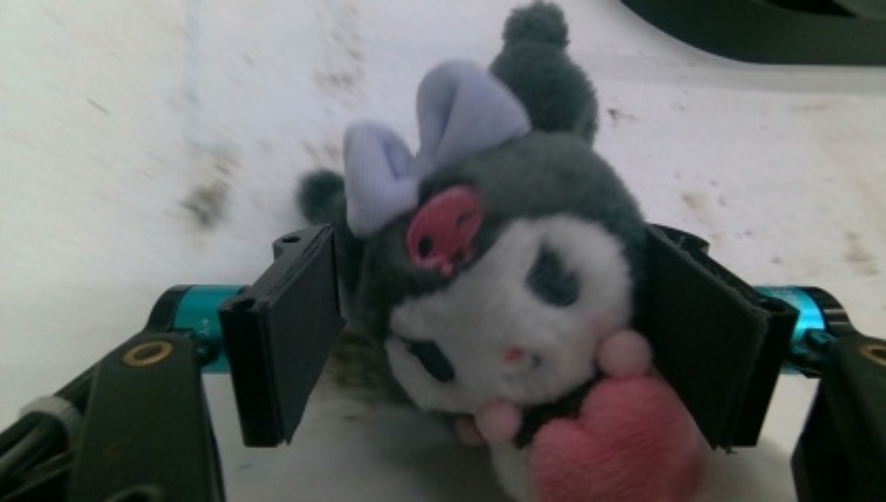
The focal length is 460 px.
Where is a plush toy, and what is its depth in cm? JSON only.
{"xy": [490, 226], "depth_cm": 8.3}
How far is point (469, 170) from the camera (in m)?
0.09
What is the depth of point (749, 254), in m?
0.17
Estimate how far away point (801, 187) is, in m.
0.20
